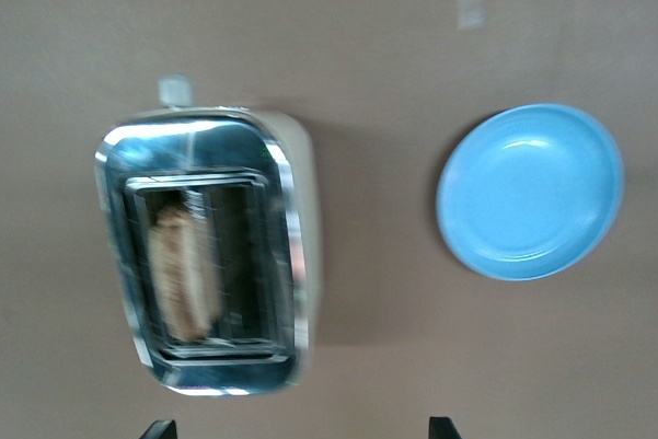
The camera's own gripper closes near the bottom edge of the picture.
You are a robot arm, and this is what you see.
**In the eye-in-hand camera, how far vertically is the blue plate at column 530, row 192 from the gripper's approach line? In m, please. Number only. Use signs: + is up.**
0.120

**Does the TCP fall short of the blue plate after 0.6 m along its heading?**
Nope.

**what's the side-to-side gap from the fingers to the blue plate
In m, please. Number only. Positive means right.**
0.235

